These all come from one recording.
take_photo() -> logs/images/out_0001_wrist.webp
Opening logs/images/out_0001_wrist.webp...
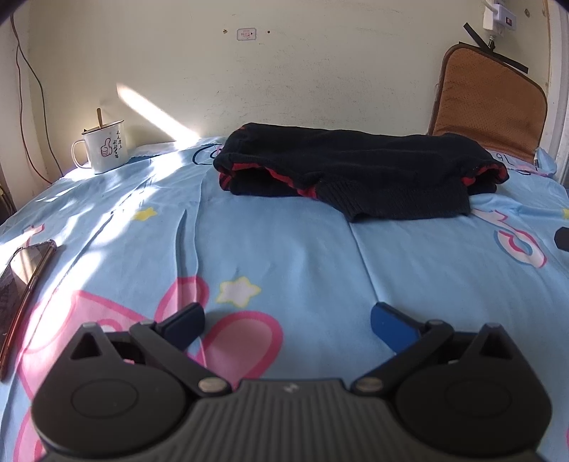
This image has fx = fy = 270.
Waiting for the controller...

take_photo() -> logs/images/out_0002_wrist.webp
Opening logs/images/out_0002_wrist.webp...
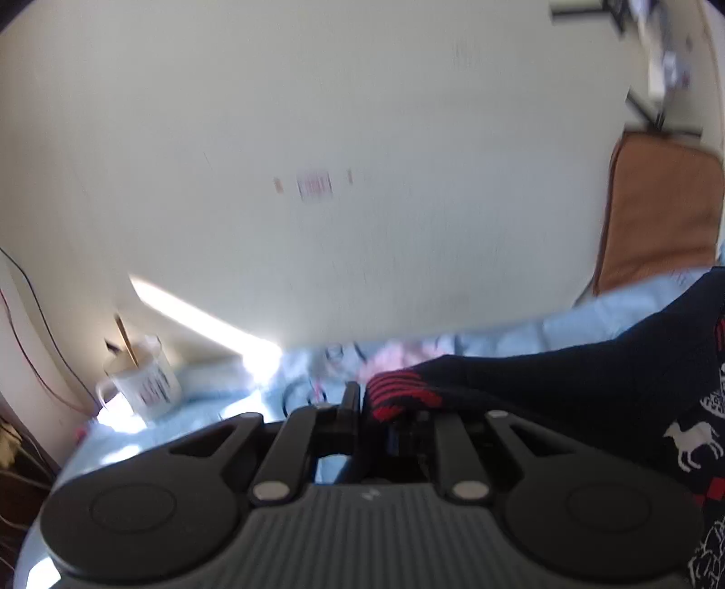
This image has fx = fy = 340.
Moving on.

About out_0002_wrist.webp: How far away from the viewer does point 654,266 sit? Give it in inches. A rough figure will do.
15 in
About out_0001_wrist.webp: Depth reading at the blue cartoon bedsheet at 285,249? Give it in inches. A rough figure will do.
8 in
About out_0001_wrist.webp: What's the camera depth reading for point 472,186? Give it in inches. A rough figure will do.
10 in
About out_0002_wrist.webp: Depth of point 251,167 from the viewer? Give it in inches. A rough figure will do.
13 in
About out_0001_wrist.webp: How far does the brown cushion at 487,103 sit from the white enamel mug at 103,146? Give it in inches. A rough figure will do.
30 in
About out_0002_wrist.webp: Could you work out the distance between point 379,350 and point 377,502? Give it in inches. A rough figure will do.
14 in
